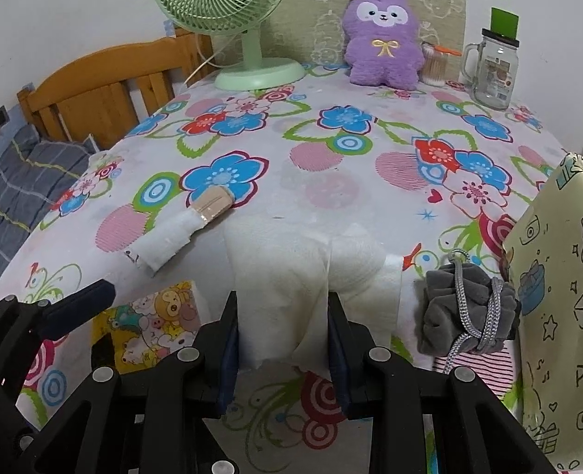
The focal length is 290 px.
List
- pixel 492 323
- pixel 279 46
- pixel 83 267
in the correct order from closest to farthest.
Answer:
pixel 492 323, pixel 83 267, pixel 279 46

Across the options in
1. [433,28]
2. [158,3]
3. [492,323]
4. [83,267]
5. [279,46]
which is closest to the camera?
[492,323]

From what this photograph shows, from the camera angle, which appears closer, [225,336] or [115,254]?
[225,336]

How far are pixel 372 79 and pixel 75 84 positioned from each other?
0.88m

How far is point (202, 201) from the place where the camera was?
213 mm

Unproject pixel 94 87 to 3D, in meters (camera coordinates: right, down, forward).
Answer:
(-0.592, -0.449, 0.621)

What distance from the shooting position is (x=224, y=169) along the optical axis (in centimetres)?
27.0

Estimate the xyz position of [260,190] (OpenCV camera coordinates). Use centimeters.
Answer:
(-2.7, -4.0, 24.3)

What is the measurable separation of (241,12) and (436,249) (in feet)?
1.31

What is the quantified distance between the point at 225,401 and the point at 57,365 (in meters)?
0.16

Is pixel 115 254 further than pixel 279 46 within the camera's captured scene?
No

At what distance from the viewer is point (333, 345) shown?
8.8 cm

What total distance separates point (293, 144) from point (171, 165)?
134 millimetres

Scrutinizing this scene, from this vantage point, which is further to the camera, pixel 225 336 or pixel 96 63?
pixel 96 63

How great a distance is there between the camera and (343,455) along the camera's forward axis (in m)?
0.11

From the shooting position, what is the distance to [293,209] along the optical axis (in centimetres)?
22.5

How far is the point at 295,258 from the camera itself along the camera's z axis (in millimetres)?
95

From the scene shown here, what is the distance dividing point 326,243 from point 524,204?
0.803 feet

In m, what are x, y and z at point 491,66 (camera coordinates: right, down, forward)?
(0.340, -0.281, 0.328)

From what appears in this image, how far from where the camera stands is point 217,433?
118 millimetres

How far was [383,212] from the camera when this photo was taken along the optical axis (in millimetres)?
216

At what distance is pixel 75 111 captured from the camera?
0.70 metres

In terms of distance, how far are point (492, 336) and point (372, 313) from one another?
0.07 m
